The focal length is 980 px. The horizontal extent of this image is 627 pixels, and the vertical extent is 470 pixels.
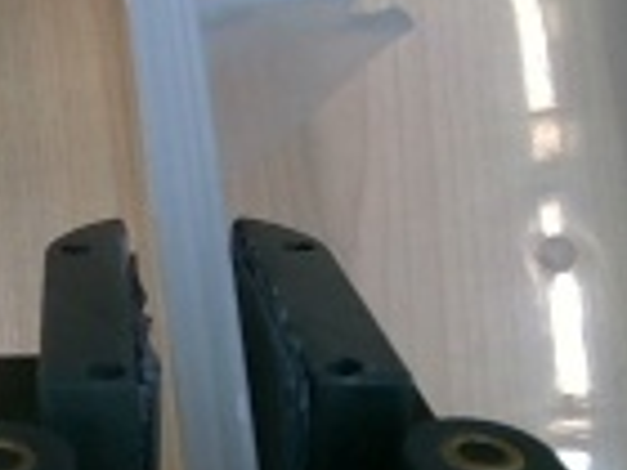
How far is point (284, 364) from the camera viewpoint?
2.92 inches

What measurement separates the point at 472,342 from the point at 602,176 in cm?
3.7

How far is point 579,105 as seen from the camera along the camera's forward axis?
184 millimetres

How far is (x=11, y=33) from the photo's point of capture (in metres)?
0.163

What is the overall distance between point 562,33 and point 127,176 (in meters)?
0.080

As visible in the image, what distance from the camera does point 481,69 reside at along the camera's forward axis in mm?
180

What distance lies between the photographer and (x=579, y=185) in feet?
0.599

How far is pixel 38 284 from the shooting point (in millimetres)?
161

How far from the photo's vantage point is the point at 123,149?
16.6 cm

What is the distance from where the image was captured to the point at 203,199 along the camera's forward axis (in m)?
0.072

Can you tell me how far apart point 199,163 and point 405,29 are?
11.3cm

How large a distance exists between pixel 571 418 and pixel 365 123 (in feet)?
0.202

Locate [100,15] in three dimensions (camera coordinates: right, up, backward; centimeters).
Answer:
(-3.7, 3.8, -16.6)

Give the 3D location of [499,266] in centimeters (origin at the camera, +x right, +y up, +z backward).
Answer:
(3.0, -0.5, -17.8)

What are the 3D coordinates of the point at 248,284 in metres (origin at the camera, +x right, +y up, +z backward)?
(-0.006, -0.004, -0.084)

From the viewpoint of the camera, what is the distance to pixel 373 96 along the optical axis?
176 mm
